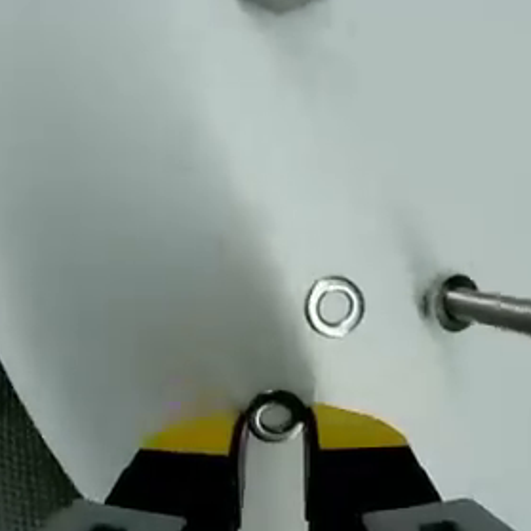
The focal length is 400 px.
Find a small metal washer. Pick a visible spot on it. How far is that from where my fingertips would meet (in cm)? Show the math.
Where the fingertips would meet: at (290, 397), depth ≈ 12.8 cm
Small metal washer: at (330, 286), depth ≈ 12.7 cm
Ahead = object depth - fingertip depth = 12.7 - 12.8 = -0.1 cm
Right of the fingertips ≈ 1.2 cm
Down from the fingertips ≈ -3.8 cm
Distance = √(ahead² + right² + down²) = √((-0.1)² + 1.2² + (-3.8)²) = 4.0 cm
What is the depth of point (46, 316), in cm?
11.8
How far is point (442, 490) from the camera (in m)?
0.126
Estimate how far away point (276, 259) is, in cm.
12.6
